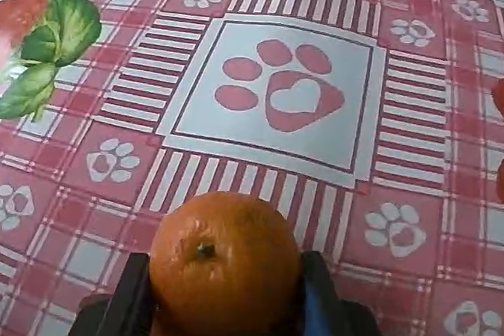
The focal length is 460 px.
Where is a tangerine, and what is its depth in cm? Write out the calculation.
Pixel: (223, 253)
Opposite edges: (149, 267), (300, 267)
Span in the image = 300 - 149 = 151 px
Real span: about 3.6 cm
Depth = focal length * real span / span in the image = 460 * 3.6 / 151 = 11.0 cm
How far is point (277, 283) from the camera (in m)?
0.101
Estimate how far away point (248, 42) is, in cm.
18.7
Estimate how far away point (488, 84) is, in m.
0.165
